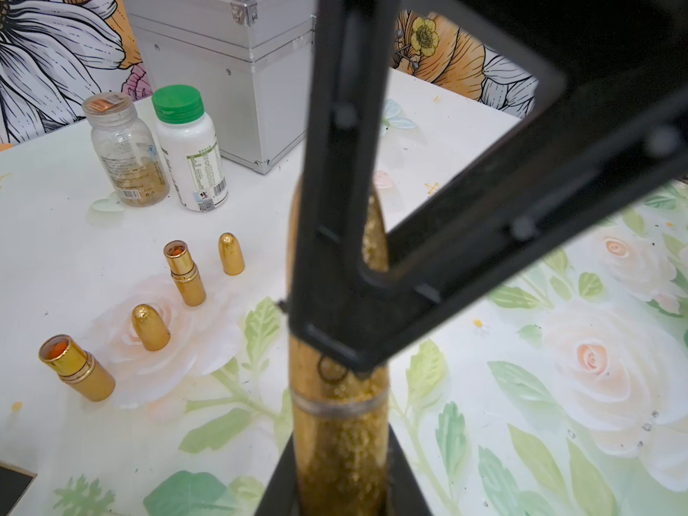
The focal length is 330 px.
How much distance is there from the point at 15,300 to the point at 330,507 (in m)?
0.349

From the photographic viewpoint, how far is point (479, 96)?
63.4cm

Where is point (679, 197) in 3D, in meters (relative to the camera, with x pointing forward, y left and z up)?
(0.441, -0.443, 0.074)

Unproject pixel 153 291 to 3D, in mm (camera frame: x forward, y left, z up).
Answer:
(297, 167, -28)

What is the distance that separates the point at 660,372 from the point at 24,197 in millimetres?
630

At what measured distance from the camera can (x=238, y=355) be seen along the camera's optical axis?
0.267 metres

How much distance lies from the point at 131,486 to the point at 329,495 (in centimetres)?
21.1

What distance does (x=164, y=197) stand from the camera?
37.1 cm

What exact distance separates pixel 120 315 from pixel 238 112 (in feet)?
0.719

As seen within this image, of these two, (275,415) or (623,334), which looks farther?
(623,334)

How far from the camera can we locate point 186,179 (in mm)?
328

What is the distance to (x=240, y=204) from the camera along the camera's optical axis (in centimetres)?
37.3

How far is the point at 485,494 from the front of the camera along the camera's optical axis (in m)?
0.220

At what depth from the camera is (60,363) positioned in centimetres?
20.1

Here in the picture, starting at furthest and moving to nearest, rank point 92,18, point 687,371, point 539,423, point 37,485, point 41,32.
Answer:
point 92,18
point 41,32
point 687,371
point 539,423
point 37,485

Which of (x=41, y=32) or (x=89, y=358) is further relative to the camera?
(x=41, y=32)

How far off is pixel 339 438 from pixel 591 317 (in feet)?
1.119

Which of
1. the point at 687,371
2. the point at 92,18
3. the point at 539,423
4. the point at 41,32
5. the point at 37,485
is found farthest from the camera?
the point at 92,18

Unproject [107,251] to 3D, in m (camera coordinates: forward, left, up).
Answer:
(0.322, 0.225, 0.006)

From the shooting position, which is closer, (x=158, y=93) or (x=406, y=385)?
(x=406, y=385)

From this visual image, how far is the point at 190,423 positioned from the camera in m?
0.234

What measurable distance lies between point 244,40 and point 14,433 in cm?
32.9

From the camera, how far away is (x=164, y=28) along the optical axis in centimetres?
33.7
